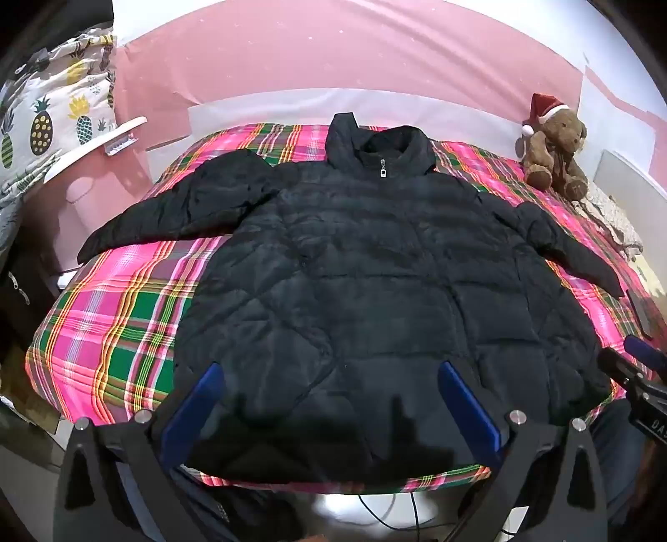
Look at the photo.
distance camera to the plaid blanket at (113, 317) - 23 cm
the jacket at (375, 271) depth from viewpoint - 26 cm
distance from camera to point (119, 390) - 17 cm
